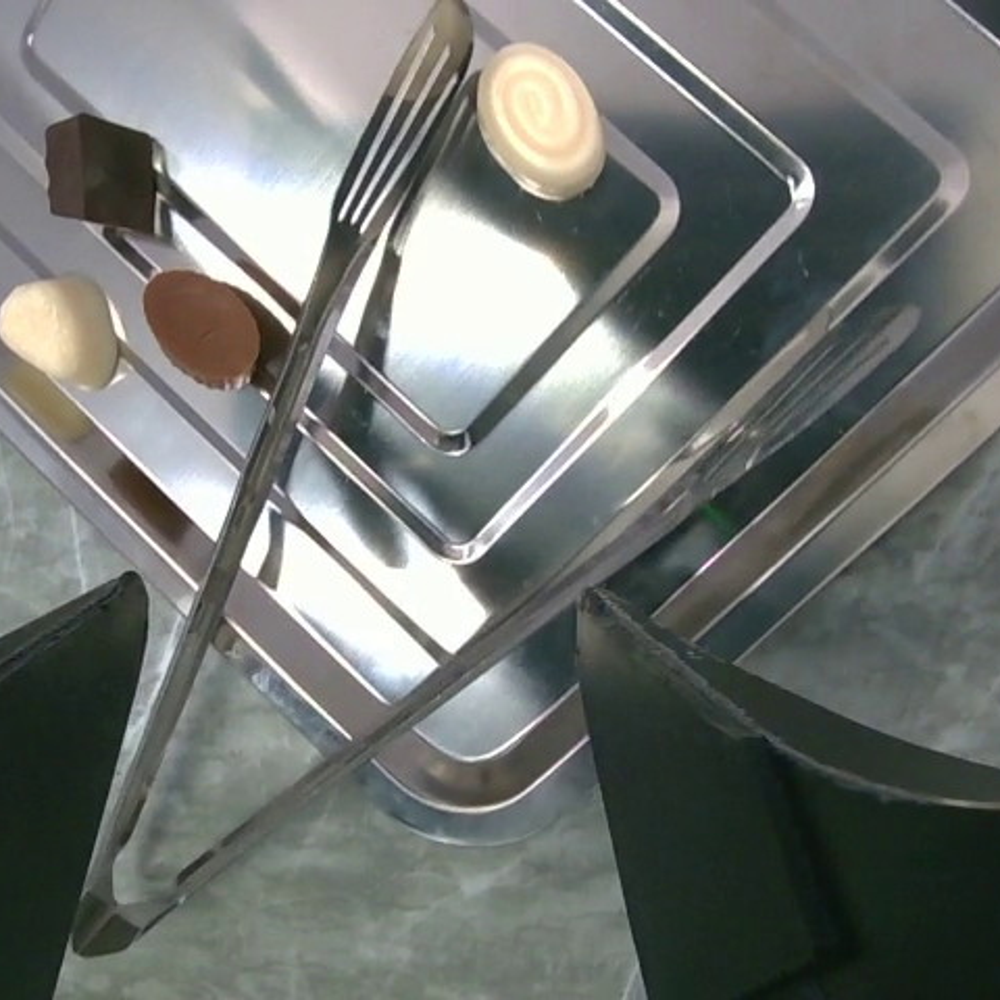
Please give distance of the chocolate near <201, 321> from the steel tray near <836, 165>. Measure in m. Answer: About 0.161 meters apart.
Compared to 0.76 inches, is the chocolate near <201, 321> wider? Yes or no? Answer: yes
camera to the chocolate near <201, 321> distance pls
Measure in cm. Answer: 21.5 centimeters from the camera.
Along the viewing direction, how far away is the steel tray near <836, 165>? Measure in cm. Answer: I'd estimate 19.2 centimeters.
